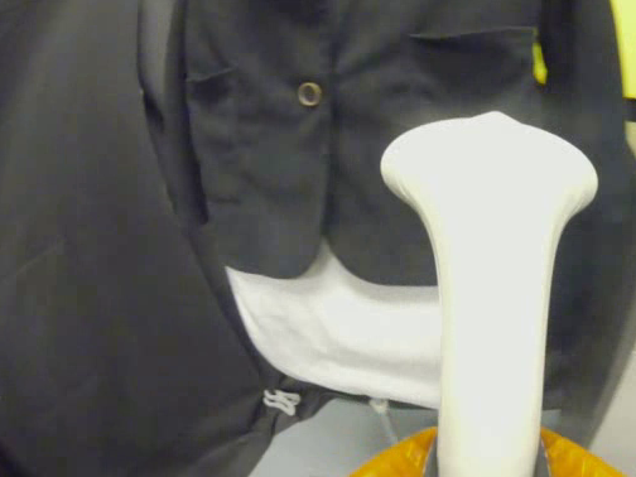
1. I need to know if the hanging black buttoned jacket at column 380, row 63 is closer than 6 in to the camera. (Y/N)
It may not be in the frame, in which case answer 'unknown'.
N
